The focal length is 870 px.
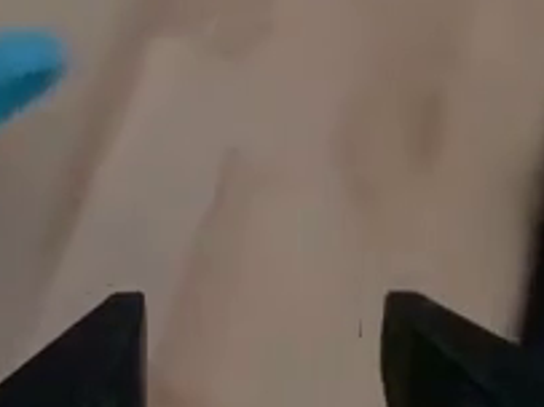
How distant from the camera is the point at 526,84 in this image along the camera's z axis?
0.438 m

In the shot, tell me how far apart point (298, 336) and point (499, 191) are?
0.127m

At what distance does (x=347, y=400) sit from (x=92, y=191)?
133mm

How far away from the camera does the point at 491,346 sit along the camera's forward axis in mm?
90

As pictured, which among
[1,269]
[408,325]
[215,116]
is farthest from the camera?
[215,116]

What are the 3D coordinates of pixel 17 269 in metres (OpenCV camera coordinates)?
(-0.095, 0.024, 0.315)

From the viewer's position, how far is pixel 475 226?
0.405 meters

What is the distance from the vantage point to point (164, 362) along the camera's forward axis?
33.0 cm

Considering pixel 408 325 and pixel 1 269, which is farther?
pixel 1 269

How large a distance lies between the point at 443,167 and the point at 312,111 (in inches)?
2.70

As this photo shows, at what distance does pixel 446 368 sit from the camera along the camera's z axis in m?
0.086

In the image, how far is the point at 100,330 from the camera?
0.299 feet

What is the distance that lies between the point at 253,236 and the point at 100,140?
74 millimetres

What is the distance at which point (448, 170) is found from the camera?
406 millimetres

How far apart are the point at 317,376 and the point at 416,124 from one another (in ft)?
0.417

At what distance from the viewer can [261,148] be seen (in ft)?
1.212

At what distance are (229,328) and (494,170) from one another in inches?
6.11

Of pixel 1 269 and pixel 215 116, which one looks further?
pixel 215 116

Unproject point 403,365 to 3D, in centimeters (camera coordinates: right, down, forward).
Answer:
(1.4, 1.8, 9.9)

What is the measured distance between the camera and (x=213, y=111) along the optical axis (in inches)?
14.36

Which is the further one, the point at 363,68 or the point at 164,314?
the point at 363,68

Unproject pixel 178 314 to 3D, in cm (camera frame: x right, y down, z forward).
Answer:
(-3.7, 4.3, 33.7)

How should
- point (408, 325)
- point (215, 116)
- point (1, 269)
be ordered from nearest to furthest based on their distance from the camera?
1. point (408, 325)
2. point (1, 269)
3. point (215, 116)
